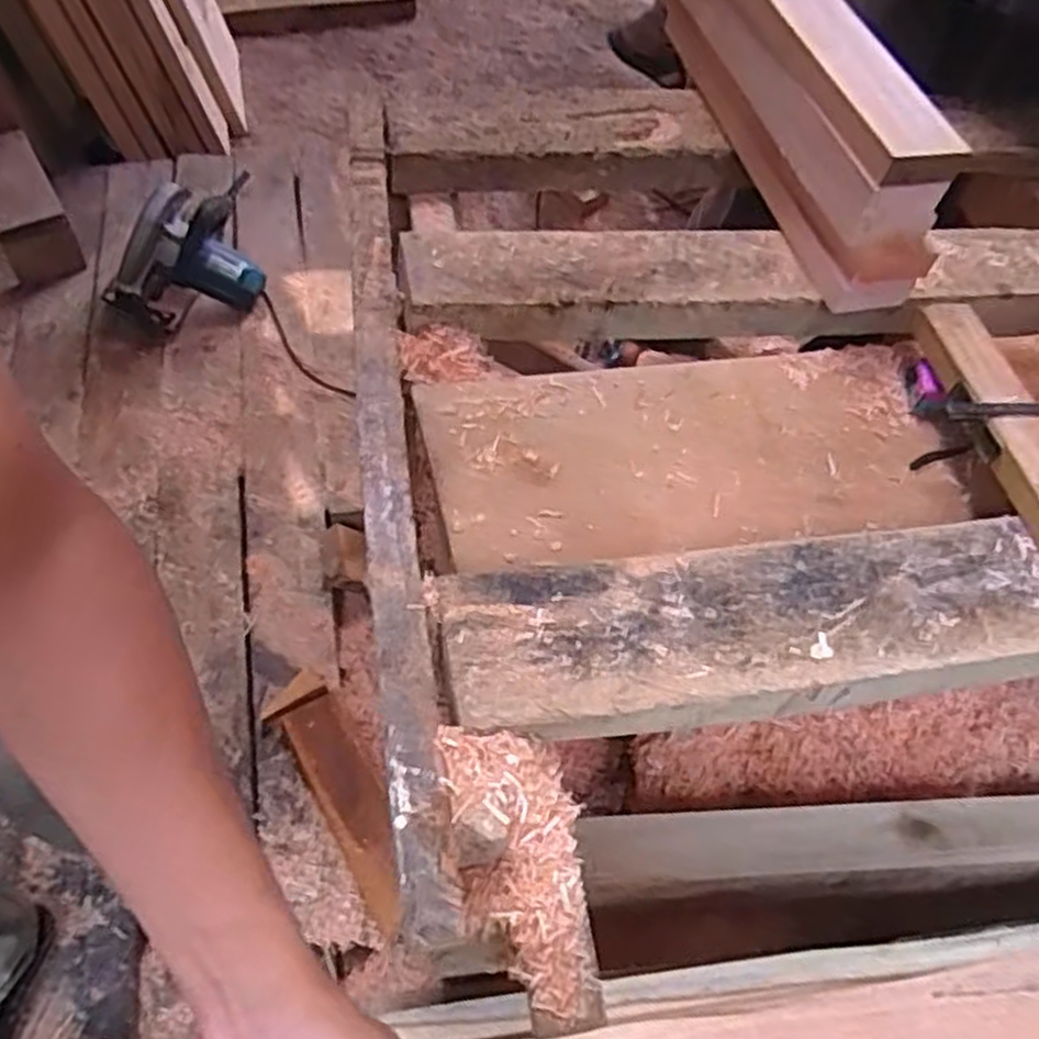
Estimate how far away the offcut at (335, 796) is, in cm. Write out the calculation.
Edge pixels: (273, 693), (399, 923)
Actual size ≈ 34.2 cm
Size in the image = √((399 − 273)² + (923 − 693)²) = 262 px
Focal length ≈ 860 px
Depth = focal length × actual size / size in the image = 860 × 34.2 / 262 = 112.3 cm
